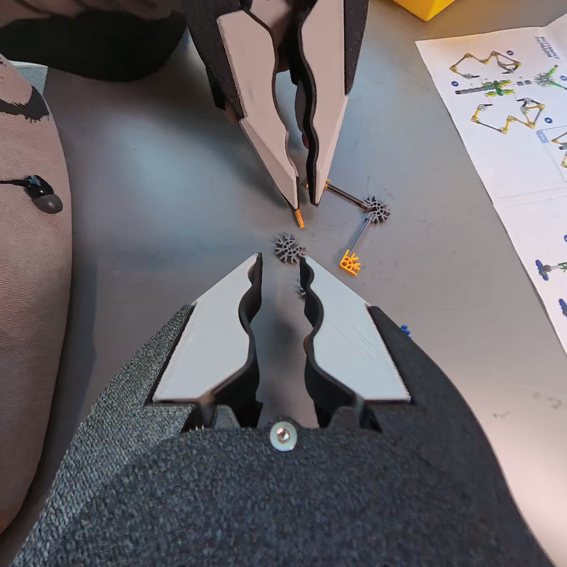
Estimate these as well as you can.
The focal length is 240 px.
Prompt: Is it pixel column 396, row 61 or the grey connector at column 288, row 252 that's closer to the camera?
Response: grey connector at column 288, row 252

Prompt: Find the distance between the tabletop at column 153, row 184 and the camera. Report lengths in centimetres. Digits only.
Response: 18.6

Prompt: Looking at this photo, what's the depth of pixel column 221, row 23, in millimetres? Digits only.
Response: 114

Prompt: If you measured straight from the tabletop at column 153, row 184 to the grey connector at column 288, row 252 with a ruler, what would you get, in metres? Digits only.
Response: 0.119

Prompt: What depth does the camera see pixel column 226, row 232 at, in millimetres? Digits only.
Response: 177

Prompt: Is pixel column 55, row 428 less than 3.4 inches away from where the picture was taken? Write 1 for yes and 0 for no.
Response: 0

